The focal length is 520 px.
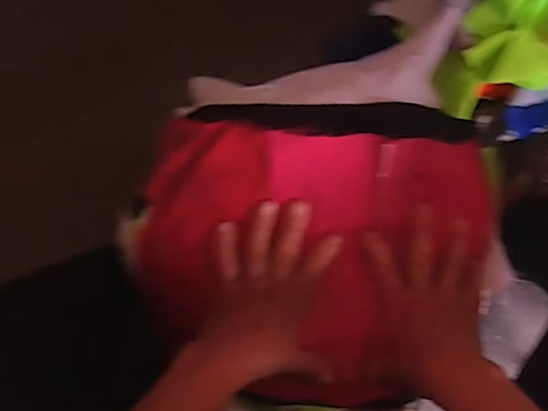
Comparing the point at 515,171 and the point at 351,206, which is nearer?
the point at 351,206

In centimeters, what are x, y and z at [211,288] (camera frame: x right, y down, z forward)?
(-5.0, 7.3, 47.3)

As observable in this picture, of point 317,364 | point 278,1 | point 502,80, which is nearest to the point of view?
point 317,364

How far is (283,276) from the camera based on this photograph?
47.0cm

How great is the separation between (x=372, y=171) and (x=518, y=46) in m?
0.305

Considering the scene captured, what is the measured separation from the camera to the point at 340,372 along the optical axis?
47.1 centimetres

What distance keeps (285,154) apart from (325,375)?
19.8cm

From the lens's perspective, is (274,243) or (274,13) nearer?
(274,243)

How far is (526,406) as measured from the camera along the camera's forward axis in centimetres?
32.8

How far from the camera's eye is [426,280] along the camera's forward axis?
0.432 meters

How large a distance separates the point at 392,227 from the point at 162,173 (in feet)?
0.691

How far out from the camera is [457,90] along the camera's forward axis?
624 millimetres

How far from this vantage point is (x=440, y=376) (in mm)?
384

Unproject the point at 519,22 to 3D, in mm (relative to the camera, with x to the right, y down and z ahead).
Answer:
(292, -219, 592)

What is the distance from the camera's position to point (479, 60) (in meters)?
0.606

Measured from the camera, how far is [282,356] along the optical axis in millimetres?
434

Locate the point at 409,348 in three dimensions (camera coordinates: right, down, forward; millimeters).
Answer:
(113, 121, 416)

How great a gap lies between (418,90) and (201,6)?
16.89 inches

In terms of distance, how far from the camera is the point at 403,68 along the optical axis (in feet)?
1.553

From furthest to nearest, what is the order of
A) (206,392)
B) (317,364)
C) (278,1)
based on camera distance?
1. (278,1)
2. (317,364)
3. (206,392)

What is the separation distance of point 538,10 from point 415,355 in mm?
444

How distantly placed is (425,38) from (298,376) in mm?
334

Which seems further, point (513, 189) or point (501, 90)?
point (513, 189)
